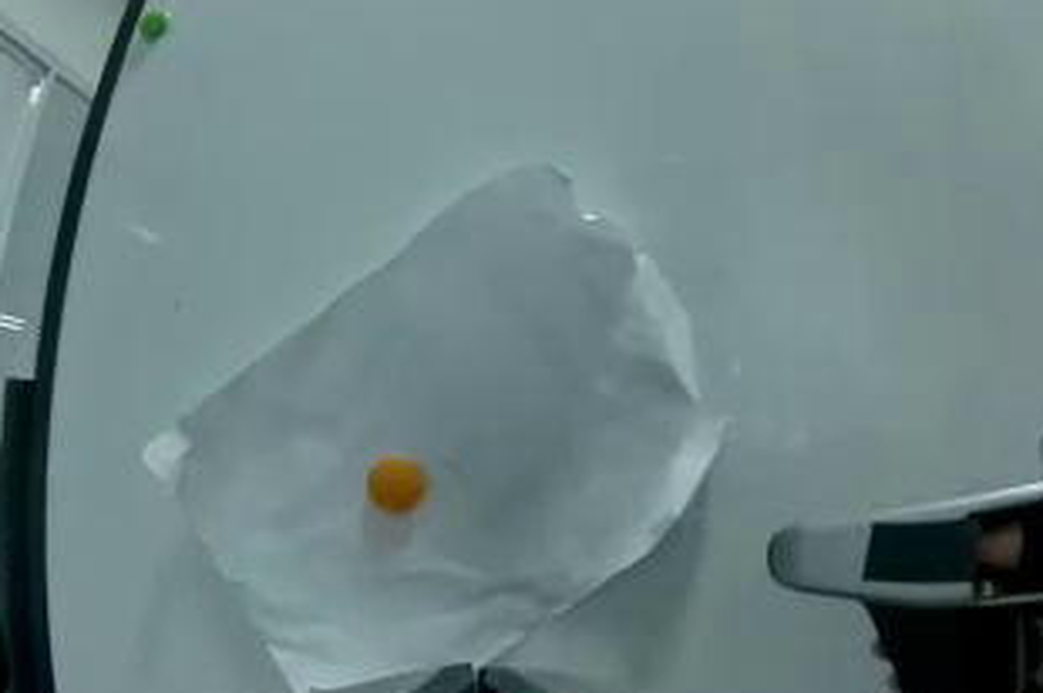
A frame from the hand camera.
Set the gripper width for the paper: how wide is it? ~20.8 centimeters
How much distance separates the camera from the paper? ~26.5 centimeters
